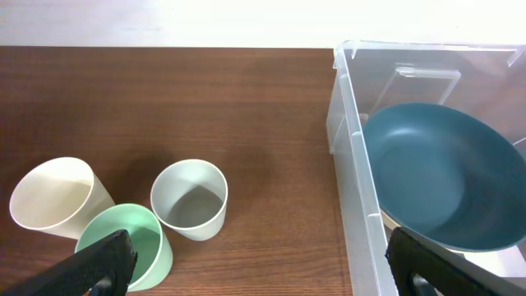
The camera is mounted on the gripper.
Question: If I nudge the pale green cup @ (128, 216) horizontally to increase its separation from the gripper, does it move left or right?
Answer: Left

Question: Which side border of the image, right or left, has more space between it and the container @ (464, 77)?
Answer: Left

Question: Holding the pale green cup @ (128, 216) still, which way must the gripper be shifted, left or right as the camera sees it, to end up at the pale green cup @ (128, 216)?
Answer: Left

